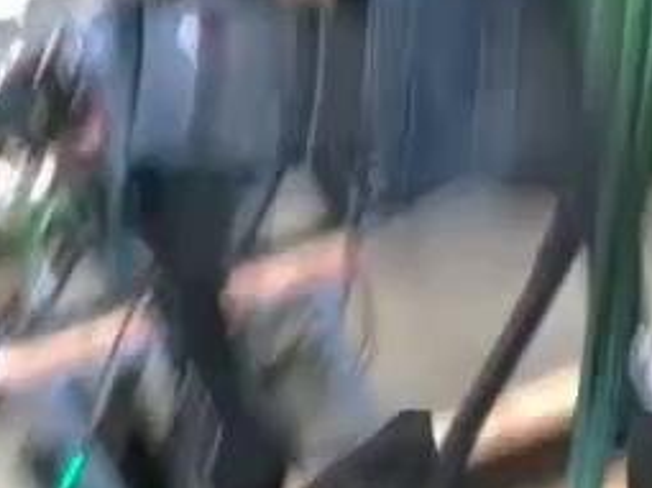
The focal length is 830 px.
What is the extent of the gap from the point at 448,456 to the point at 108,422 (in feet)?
4.600

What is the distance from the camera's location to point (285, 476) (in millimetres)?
688

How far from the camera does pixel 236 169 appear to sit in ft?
0.647

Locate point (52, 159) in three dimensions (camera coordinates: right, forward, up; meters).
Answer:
(-0.641, 2.147, 0.196)

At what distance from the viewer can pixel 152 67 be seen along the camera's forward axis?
19.6cm

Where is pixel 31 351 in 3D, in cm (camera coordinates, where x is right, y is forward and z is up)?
(-63.3, 193.4, -24.0)

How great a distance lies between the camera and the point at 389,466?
86 mm

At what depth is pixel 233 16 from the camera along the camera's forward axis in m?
0.190

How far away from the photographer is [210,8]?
192 mm

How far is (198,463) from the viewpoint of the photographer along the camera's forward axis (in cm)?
64.6

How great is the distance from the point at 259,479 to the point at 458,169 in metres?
0.538

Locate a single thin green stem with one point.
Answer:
(609, 228)

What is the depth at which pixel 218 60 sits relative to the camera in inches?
7.52
